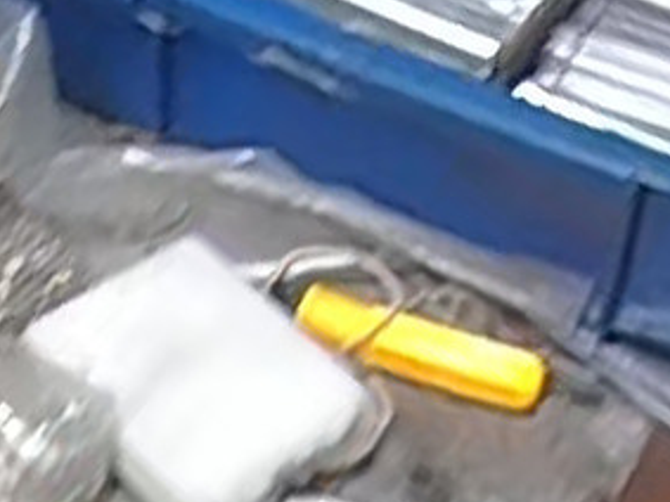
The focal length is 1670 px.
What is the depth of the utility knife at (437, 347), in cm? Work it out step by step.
Opposite edges: (296, 309), (546, 390)
Real span across the view ≈ 7.4 cm
Span in pixels = √((546 − 296)² + (390 − 309)²) = 263 px
Depth = focal length × real span / span in pixels = 1670 × 7.4 / 263 = 47.0 cm
